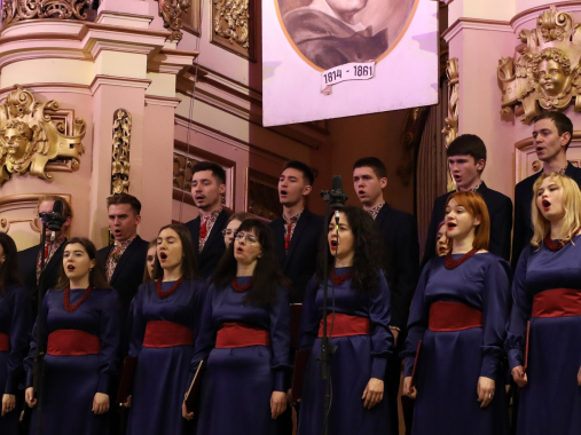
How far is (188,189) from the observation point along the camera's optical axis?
7.90 metres

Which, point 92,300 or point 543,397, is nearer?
point 543,397

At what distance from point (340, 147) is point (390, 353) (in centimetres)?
415

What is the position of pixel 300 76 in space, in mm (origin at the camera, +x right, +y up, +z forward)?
(50, 687, 7344)

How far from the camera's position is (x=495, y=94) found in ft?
21.0

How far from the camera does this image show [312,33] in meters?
7.37

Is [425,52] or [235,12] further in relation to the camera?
[235,12]

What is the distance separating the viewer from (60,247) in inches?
262

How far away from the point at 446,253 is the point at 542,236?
38 cm

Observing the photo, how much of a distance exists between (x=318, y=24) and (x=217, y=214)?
4.39 feet

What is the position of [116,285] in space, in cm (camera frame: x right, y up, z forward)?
(-73, -28, 628)

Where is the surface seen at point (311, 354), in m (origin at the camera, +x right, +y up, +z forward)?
(0.07, -0.48, 5.28)

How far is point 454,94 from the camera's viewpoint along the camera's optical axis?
6.46m

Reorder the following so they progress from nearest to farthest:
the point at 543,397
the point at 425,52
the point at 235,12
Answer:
the point at 543,397 → the point at 425,52 → the point at 235,12

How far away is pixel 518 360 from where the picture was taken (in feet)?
15.9

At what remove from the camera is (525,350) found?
4896 mm

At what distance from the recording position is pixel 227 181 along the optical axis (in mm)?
8327

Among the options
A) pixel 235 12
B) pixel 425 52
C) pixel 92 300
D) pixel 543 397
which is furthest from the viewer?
pixel 235 12

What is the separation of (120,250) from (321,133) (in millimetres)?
2875

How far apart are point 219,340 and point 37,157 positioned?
2.26m

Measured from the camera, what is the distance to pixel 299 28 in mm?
7442

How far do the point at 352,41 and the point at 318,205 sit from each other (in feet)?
7.68

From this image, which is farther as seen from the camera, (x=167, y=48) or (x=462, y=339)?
(x=167, y=48)
